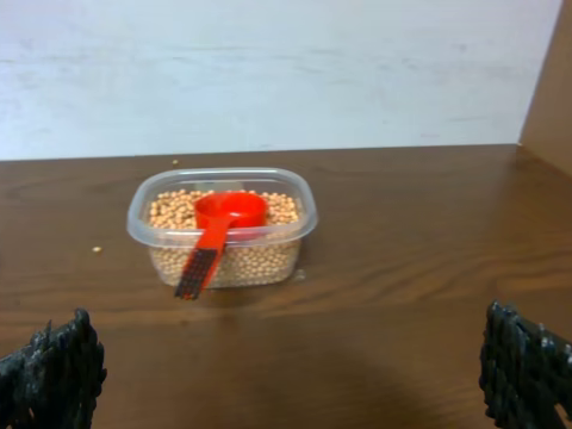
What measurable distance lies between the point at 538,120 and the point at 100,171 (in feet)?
2.27

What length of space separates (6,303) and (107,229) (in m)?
0.12

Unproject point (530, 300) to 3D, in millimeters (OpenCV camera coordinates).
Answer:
(218, 77, 344)

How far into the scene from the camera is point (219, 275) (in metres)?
0.33

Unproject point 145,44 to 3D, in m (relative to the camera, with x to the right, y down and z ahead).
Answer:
(-0.187, -0.226, 0.510)

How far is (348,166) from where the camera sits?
580 mm

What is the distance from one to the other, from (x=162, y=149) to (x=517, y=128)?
0.60 m

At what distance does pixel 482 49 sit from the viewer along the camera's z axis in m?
0.59

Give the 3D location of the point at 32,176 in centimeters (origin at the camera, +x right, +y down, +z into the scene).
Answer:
(-35.2, -5.2, 53.0)

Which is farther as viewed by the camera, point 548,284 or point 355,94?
point 355,94

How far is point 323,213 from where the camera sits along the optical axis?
46.3 centimetres

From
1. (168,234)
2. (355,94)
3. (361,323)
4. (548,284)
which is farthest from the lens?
(355,94)

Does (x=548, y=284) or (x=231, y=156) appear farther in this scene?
(x=231, y=156)

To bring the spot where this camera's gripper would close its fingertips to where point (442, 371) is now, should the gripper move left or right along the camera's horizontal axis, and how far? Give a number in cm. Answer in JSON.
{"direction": "right", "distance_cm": 11.5}

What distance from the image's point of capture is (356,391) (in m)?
0.27

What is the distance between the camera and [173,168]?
55.7 cm

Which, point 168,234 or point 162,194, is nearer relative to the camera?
point 168,234

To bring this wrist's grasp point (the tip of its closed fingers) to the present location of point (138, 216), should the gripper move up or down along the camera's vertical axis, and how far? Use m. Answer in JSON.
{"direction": "up", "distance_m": 0.033}

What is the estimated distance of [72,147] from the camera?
1.850ft

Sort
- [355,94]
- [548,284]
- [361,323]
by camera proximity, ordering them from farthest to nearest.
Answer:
1. [355,94]
2. [548,284]
3. [361,323]

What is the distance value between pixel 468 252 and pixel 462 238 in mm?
23

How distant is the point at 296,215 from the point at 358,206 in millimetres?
138

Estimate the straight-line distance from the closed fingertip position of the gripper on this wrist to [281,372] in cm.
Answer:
20.0

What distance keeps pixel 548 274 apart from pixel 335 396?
25.7cm

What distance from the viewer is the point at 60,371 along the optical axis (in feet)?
0.27

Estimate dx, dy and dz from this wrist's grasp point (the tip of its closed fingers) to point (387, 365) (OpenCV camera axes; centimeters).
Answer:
(7.6, 7.7, 19.0)

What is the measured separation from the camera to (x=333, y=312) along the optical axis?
32.8 cm
